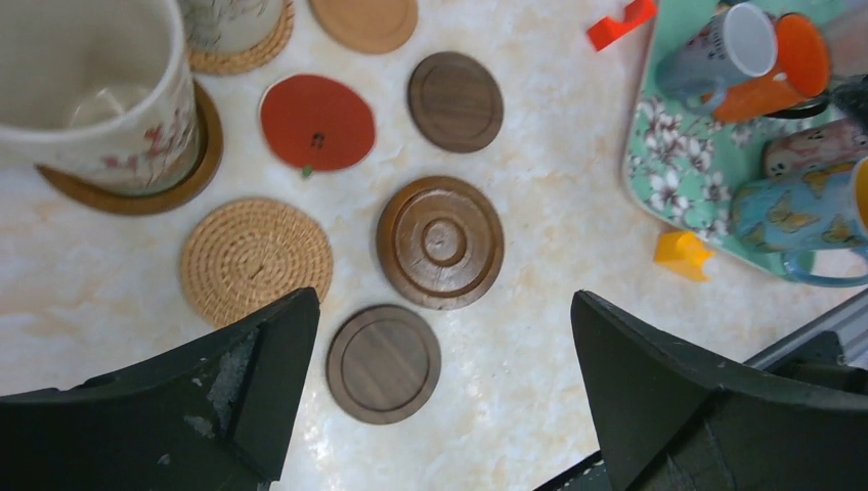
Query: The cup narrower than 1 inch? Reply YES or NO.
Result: NO
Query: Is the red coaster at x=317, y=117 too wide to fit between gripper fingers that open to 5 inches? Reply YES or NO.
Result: NO
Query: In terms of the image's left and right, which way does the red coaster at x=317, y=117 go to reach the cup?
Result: right
